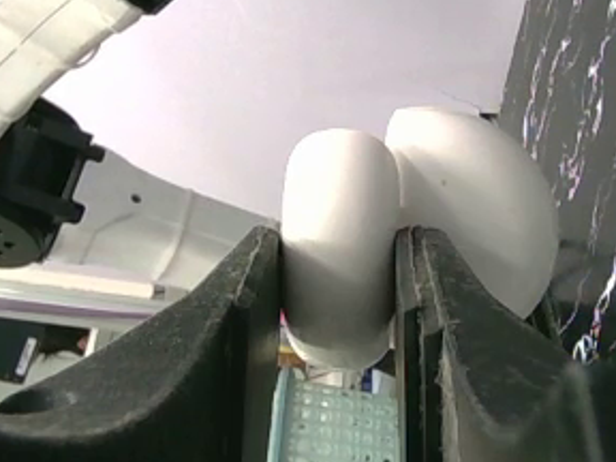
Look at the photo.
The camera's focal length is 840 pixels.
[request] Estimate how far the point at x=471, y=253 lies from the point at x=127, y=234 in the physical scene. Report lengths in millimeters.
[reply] Around 412 mm
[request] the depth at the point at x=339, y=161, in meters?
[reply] Around 0.141 m
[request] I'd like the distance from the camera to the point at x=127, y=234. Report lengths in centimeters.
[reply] Around 53.6 cm
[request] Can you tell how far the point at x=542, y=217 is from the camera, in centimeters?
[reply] Around 15.5 cm
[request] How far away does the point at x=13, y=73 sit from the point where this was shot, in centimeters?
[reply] Around 42.0 cm
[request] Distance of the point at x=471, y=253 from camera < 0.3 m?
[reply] Yes
